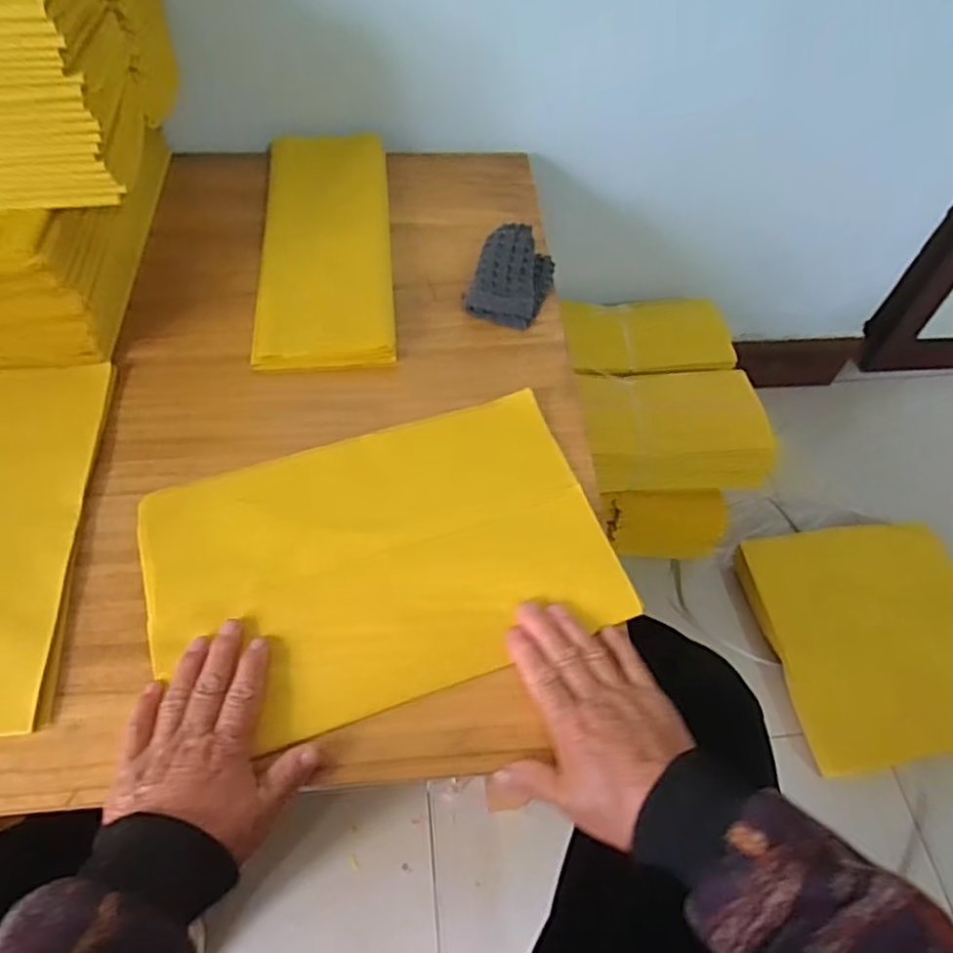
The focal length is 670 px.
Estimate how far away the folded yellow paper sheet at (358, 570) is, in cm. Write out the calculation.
Edges: (149, 662), (592, 507)
Real span ~ 33.8 cm
Span in the image = sqrt((592 - 149)**2 + (662 - 507)**2) = 469 px
Depth = focal length * real span / span in the image = 670 * 33.8 / 469 = 48.3 cm
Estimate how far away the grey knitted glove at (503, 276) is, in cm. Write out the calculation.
Edges: (531, 226), (495, 324)
Real span ~ 9.9 cm
Span in the image = sqrt((531 - 495)**2 + (324 - 226)**2) = 104 px
Depth = focal length * real span / span in the image = 670 * 9.9 / 104 = 63.8 cm
